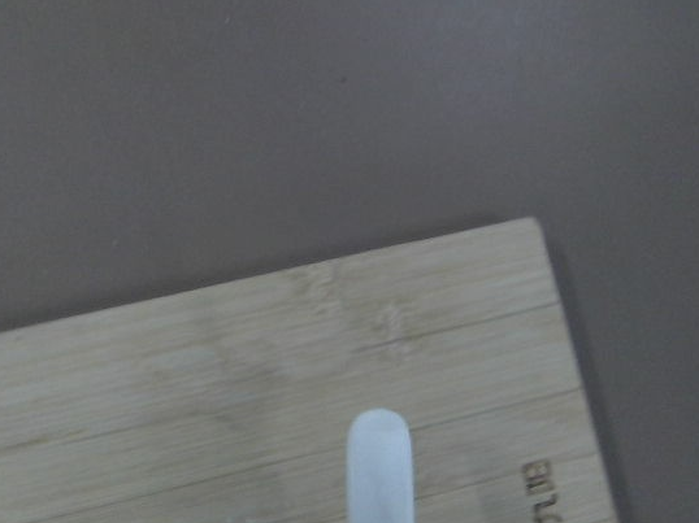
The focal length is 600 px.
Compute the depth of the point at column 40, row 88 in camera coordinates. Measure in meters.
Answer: Looks like 0.24m.
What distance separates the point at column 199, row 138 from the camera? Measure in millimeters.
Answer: The camera is 240mm from the point at column 199, row 138.
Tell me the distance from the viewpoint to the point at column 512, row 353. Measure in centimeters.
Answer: That's 22cm.
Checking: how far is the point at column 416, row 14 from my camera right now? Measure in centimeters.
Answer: Approximately 26cm.
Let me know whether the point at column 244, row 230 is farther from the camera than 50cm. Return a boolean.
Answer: false
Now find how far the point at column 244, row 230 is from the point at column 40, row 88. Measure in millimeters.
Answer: I get 99mm.
